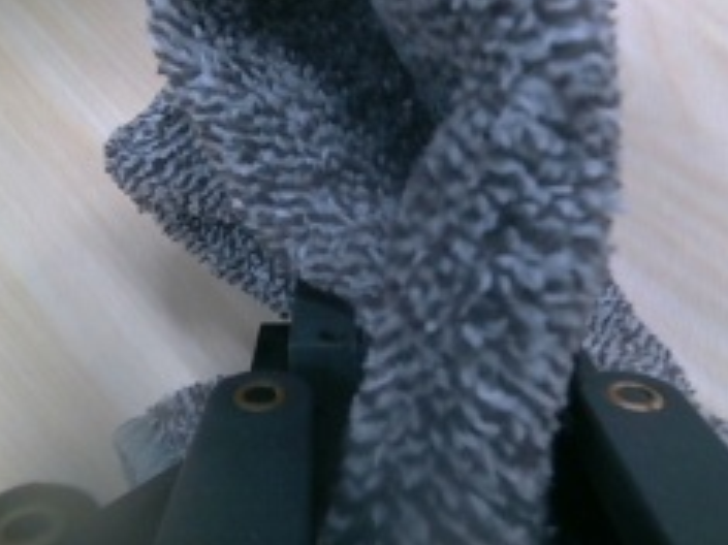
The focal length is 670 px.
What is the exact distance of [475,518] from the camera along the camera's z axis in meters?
0.070

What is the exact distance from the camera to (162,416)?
0.349 ft

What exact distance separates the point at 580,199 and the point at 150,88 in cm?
11.8

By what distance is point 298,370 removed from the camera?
0.084 metres

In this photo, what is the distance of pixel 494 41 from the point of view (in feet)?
0.224

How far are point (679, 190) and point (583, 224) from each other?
0.089 meters

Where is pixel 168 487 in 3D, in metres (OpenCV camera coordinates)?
(-0.020, 0.022, 0.070)

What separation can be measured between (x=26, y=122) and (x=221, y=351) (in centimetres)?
7.4

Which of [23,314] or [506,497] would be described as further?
[23,314]

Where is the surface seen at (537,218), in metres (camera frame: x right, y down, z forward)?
(0.018, -0.006, 0.069)

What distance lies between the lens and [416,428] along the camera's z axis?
72 millimetres

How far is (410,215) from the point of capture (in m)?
0.076

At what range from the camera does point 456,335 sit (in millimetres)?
71

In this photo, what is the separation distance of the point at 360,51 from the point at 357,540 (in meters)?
0.062

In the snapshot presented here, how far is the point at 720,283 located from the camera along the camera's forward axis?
0.137m

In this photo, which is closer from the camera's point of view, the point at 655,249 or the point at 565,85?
the point at 565,85

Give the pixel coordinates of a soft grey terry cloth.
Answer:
[419, 156]

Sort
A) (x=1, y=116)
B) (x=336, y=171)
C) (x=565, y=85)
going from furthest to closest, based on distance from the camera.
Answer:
(x=1, y=116)
(x=336, y=171)
(x=565, y=85)
